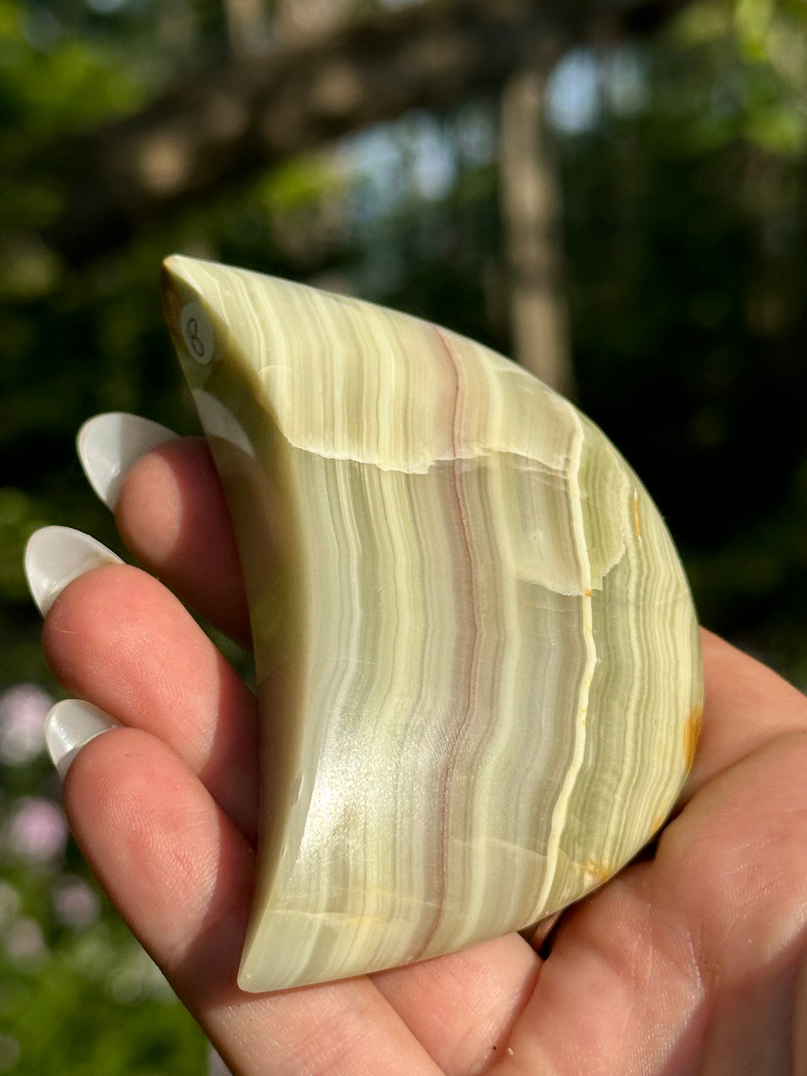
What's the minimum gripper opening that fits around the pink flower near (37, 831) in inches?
1.8 inches
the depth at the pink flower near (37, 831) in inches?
43.2 inches
